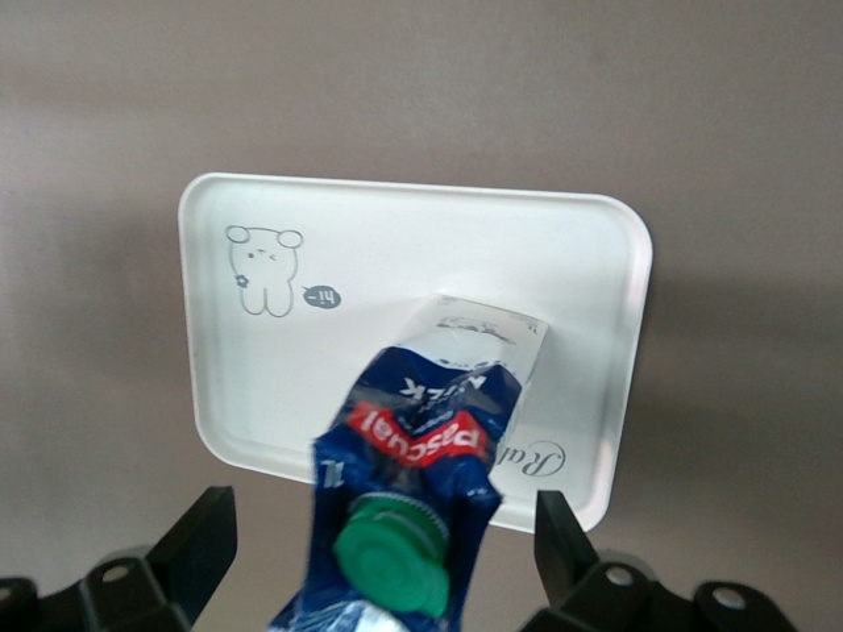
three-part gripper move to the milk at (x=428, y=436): right by 1.2 centimeters, up by 2.2 centimeters, forward by 0.0 centimeters
